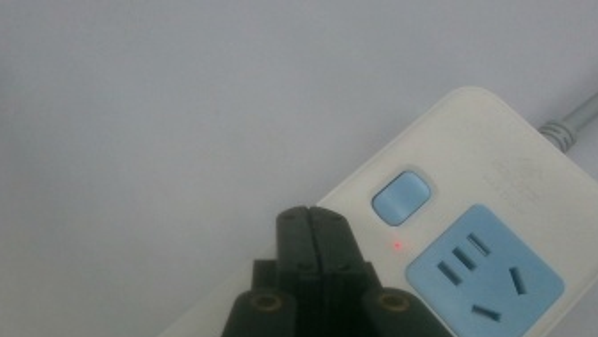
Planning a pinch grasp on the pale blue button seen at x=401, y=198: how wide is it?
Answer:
About 0.011 metres
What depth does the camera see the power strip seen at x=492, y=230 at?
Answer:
About 0.114 metres
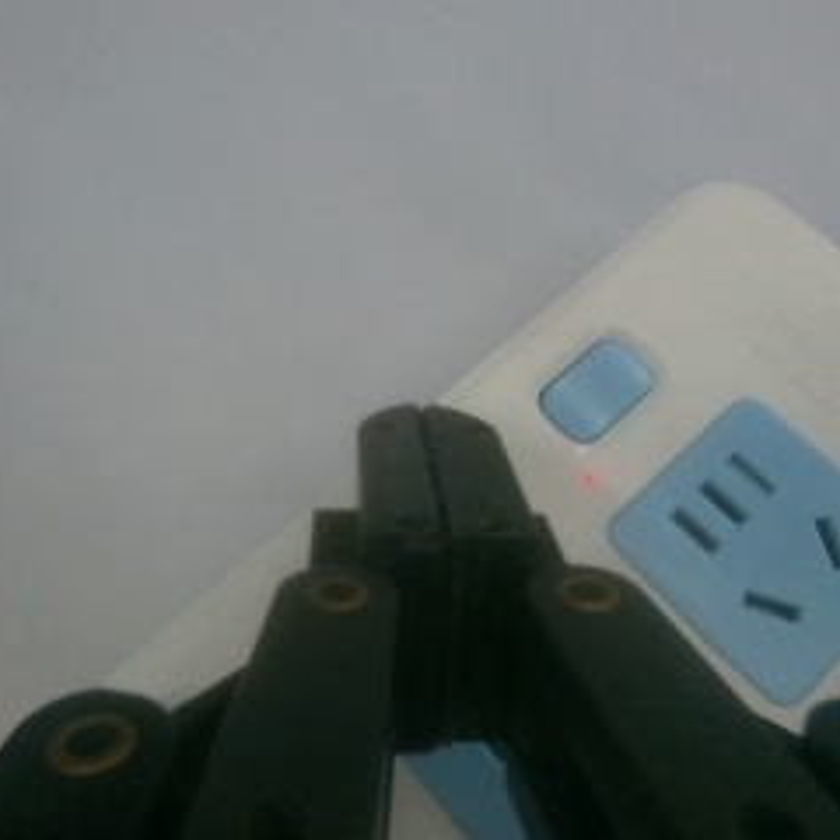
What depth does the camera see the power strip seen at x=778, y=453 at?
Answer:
About 0.115 metres
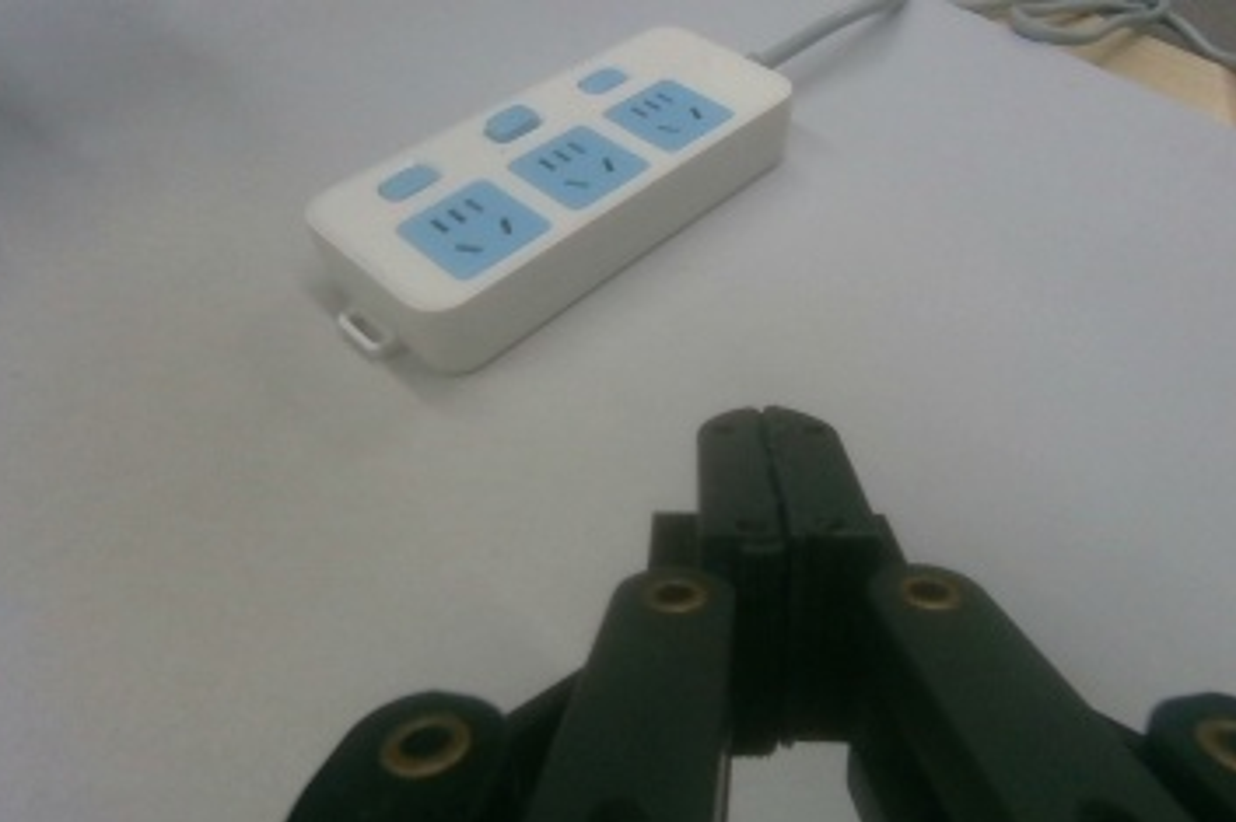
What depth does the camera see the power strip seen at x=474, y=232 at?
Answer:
About 0.221 metres
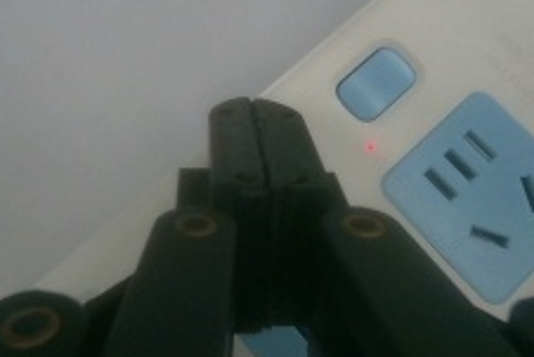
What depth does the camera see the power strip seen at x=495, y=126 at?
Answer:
About 0.114 metres
